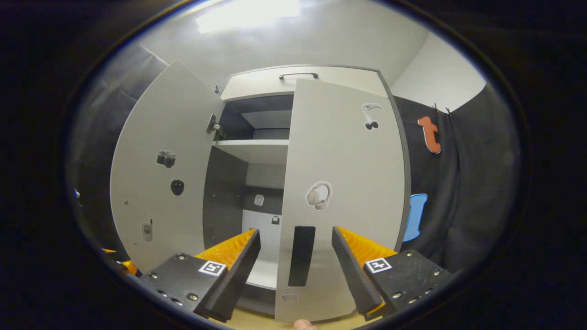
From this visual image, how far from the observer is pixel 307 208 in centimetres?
22.2

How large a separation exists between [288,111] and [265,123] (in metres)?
0.157

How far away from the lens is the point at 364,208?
229mm

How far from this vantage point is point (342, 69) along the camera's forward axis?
353 mm

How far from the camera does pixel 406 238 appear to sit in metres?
0.503

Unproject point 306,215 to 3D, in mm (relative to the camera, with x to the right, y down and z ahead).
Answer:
(19, 84, 220)

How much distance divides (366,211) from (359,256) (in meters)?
0.165

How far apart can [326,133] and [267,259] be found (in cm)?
58.2

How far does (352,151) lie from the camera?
9.69 inches

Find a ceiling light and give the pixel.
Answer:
[250, 13]

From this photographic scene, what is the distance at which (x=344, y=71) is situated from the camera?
1.147 feet

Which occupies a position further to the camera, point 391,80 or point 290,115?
point 391,80

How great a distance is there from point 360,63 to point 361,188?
191.1 centimetres

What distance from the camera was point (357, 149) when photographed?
24.8 centimetres

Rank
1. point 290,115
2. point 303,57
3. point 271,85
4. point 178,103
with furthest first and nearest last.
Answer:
1. point 303,57
2. point 290,115
3. point 271,85
4. point 178,103

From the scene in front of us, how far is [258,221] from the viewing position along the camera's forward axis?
22.58 inches

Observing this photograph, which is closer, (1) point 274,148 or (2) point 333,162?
(2) point 333,162

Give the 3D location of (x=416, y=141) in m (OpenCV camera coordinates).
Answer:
(0.665, -0.166, 0.584)
